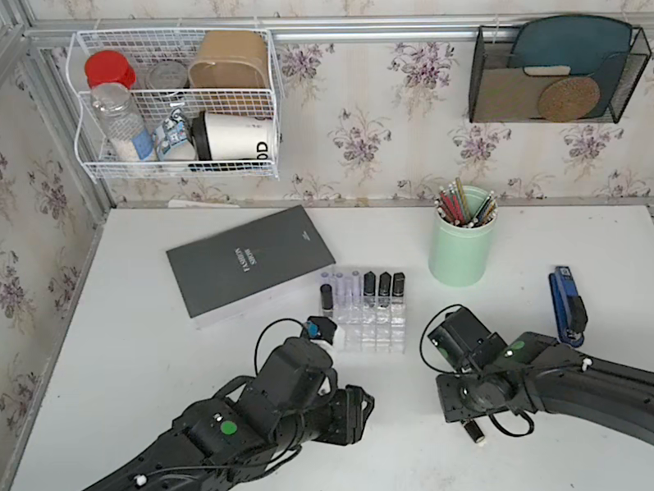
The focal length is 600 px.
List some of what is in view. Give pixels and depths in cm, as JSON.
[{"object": "round cork coaster", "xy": [562, 100], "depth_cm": 99.4}, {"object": "dark grey book", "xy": [217, 270], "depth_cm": 107.9}, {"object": "clear plastic bottle", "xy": [121, 126], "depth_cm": 92.9}, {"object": "white wire basket", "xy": [190, 99], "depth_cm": 94.5}, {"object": "red lid jar", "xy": [101, 66], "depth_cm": 93.0}, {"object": "teal folder", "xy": [581, 45], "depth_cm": 94.4}]
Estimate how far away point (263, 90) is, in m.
0.934
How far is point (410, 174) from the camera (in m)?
1.226
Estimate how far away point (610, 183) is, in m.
1.254
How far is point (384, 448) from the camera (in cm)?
90.7
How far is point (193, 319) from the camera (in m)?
1.017
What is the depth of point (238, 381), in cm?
62.2
